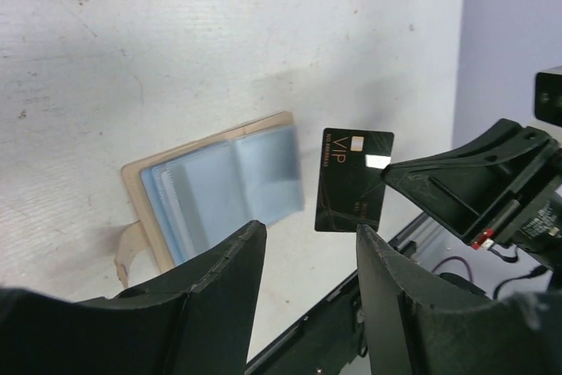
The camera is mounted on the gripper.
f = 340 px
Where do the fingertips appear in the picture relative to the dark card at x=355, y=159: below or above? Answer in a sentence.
In the picture, the fingertips are below the dark card at x=355, y=159.
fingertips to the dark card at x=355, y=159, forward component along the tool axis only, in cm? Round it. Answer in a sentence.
Ignoring sideways offset, the dark card at x=355, y=159 is ahead of the fingertips along the approach axis by 10 cm.
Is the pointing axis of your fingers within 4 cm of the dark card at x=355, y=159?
no
